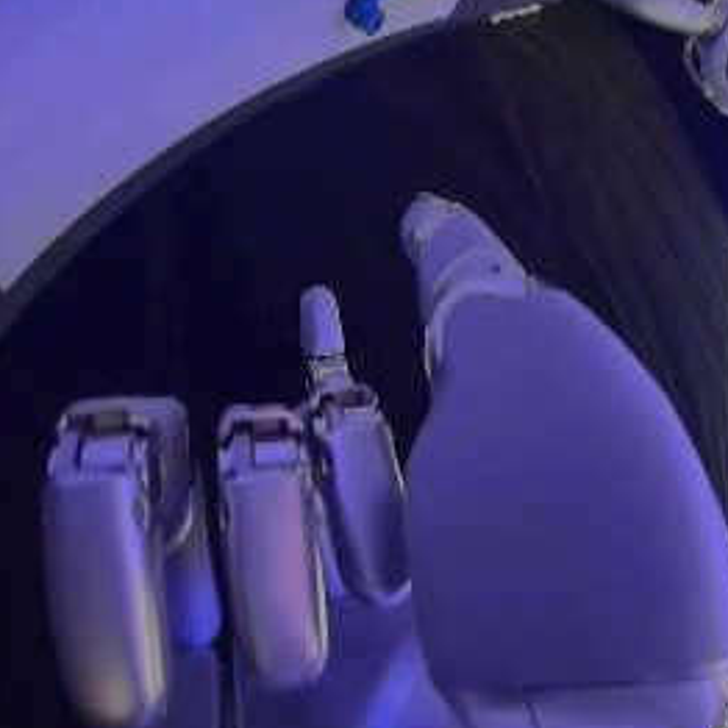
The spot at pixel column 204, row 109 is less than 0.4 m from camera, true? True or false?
true
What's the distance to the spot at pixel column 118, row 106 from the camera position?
approximately 0.133 m
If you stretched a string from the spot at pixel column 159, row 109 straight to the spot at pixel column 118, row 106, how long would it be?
approximately 0.027 m
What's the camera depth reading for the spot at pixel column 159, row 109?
approximately 0.157 m
